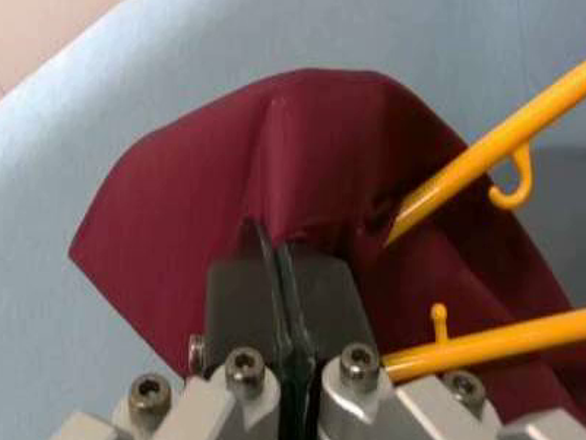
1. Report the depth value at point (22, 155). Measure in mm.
About 414 millimeters.
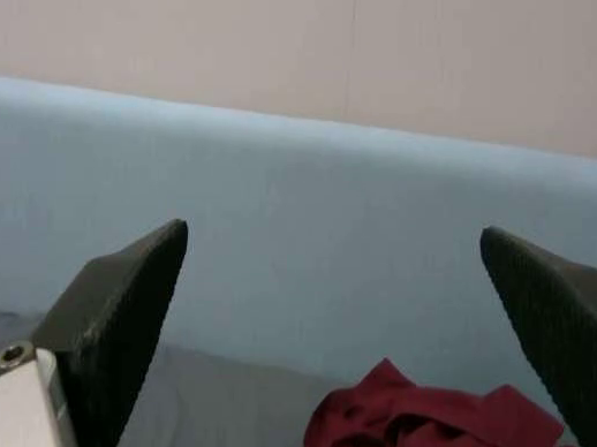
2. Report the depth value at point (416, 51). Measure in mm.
About 774 millimeters.
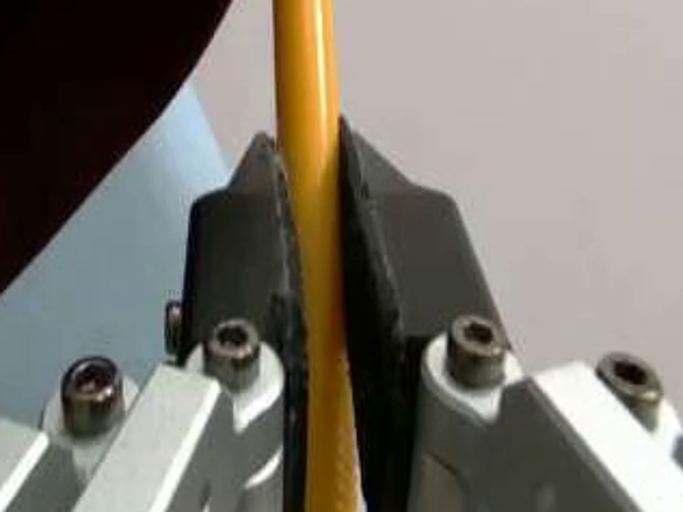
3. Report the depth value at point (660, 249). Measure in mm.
About 679 millimeters.
